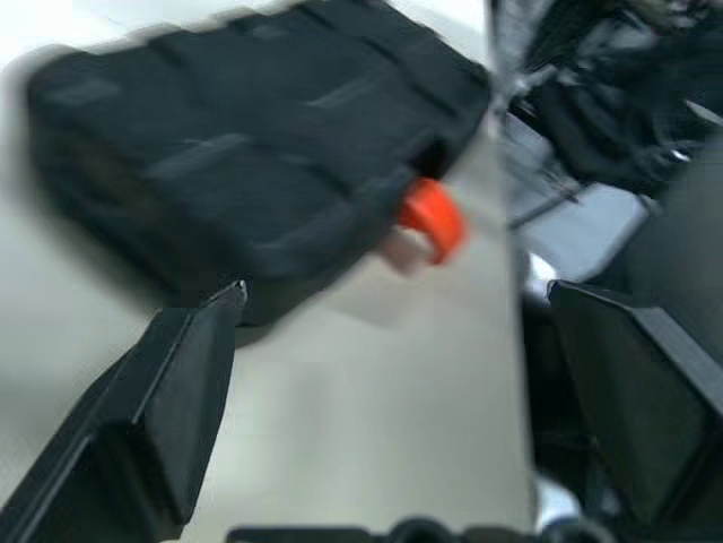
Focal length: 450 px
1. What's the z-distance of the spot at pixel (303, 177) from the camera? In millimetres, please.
171 millimetres
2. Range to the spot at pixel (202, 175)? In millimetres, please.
155 millimetres
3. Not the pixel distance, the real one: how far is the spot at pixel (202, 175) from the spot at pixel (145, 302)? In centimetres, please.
5.3 centimetres
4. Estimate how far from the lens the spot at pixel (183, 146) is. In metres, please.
0.159 metres
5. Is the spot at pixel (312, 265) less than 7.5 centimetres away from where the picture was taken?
No
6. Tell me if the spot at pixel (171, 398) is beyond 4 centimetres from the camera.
Yes
